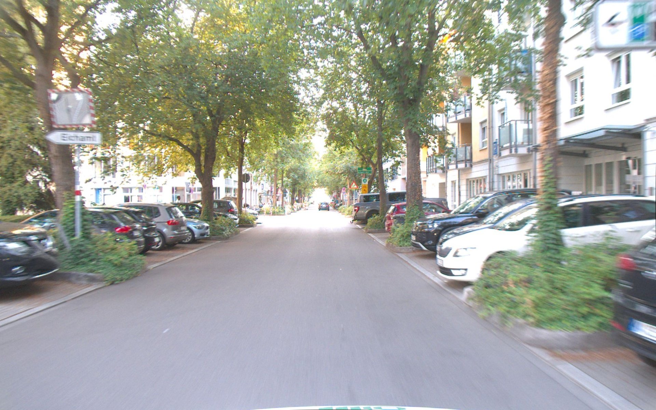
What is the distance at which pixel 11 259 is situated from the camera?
8.88 m

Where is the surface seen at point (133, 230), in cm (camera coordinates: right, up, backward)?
(-526, -72, -1449)

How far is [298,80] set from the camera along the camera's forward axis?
21.5m

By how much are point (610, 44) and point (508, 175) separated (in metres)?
23.9

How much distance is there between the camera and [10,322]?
756cm

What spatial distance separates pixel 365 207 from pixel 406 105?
1517 cm

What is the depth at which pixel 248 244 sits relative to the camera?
21086mm

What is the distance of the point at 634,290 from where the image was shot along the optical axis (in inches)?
193

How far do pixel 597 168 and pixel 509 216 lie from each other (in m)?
11.9

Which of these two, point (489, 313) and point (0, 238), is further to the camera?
point (0, 238)

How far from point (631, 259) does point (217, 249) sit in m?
15.5

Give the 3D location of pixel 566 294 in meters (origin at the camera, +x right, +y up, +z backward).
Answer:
(2.80, -1.06, -6.61)

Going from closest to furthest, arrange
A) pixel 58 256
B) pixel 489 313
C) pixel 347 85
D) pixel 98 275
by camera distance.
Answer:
pixel 489 313, pixel 58 256, pixel 98 275, pixel 347 85

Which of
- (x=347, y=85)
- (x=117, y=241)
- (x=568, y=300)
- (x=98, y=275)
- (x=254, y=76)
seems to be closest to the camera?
(x=568, y=300)

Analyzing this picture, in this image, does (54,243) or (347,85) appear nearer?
(54,243)

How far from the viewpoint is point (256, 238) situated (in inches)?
953

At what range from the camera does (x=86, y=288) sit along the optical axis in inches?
404

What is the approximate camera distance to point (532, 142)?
23280 mm

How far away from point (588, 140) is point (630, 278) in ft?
49.4

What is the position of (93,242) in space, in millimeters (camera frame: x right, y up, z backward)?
(-5124, -823, -11775)

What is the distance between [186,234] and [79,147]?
870 centimetres

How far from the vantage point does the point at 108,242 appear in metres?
12.1

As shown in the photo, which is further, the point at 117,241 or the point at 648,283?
the point at 117,241
